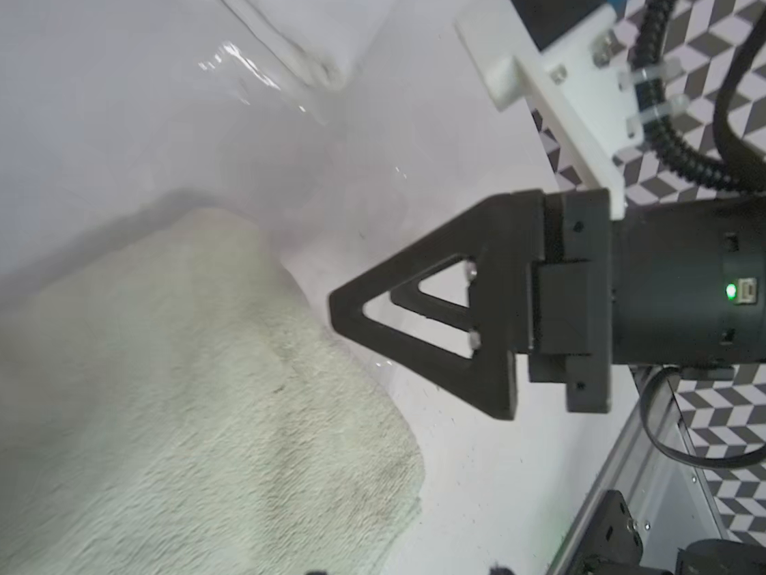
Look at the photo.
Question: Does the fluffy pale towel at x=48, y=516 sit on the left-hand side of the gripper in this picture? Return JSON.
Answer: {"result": true}

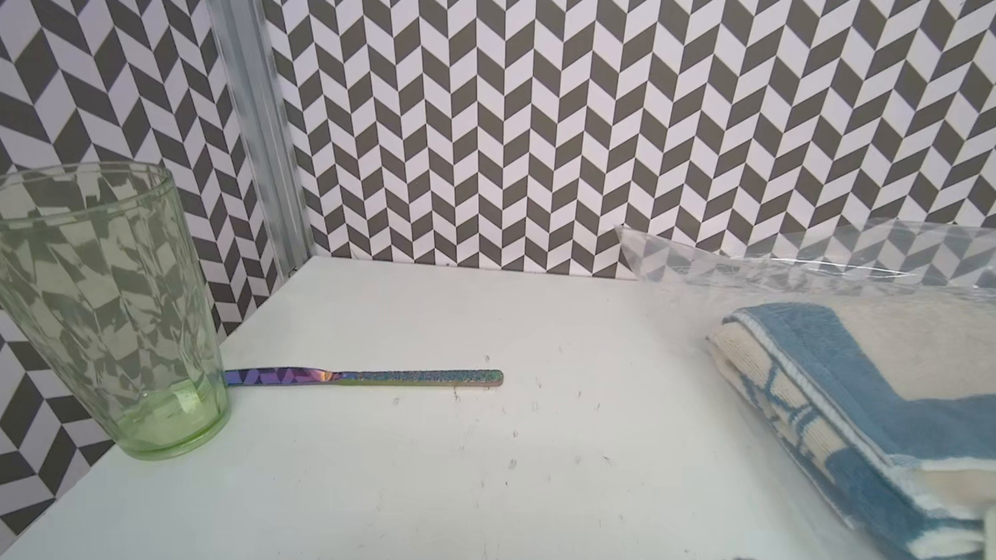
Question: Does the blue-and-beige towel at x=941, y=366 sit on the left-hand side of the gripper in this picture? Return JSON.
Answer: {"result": false}

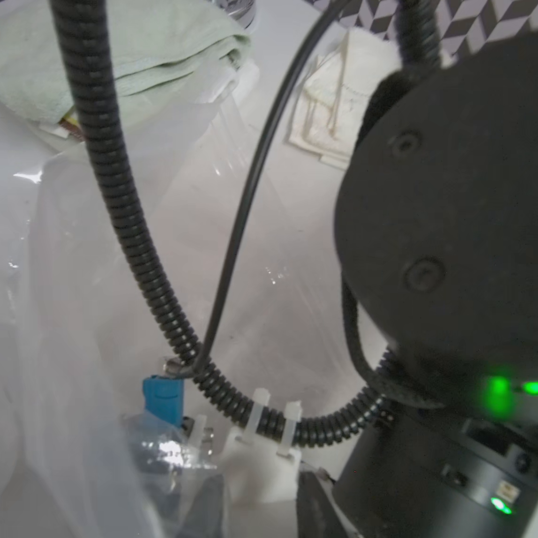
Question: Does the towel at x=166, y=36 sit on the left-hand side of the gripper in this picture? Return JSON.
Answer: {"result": true}

